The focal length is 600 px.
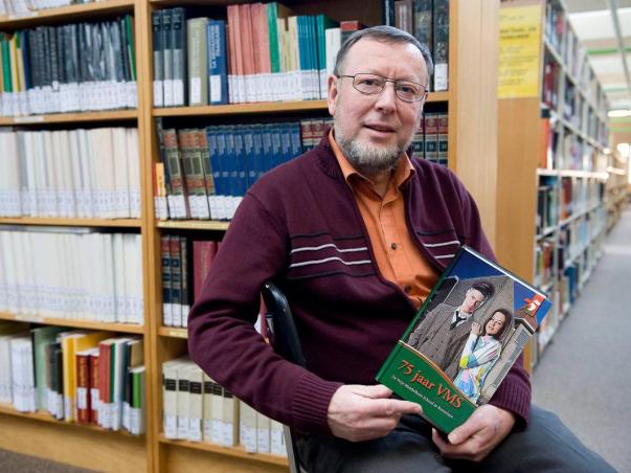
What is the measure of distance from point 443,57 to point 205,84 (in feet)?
2.56

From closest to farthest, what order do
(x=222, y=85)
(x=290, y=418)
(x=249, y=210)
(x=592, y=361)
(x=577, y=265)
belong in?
(x=290, y=418) < (x=249, y=210) < (x=222, y=85) < (x=592, y=361) < (x=577, y=265)

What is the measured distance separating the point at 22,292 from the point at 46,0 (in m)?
1.09

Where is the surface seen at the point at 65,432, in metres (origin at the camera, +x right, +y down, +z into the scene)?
(-0.99, 0.78, 2.36)

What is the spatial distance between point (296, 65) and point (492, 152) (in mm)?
730

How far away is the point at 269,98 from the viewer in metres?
1.96

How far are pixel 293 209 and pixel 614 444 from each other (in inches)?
80.5

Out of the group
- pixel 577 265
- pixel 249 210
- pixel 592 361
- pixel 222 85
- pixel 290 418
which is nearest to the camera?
pixel 290 418

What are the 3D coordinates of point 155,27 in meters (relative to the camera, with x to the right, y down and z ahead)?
(-0.54, -0.70, 2.01)

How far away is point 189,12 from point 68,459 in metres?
1.78

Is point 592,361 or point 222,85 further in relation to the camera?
point 592,361

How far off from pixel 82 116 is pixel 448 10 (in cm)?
129

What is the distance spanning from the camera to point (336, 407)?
1026 mm

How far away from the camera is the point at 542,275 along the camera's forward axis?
3595mm

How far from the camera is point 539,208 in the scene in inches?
133

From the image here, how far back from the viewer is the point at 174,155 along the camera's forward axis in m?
2.04

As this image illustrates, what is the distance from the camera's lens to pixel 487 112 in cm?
197

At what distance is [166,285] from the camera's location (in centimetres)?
211

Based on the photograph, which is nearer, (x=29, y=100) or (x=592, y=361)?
(x=29, y=100)

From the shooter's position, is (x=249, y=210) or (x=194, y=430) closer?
(x=249, y=210)

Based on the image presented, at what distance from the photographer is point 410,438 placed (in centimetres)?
113

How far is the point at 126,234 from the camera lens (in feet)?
7.05

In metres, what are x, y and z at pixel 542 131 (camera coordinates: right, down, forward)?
(1.22, -0.57, 3.25)
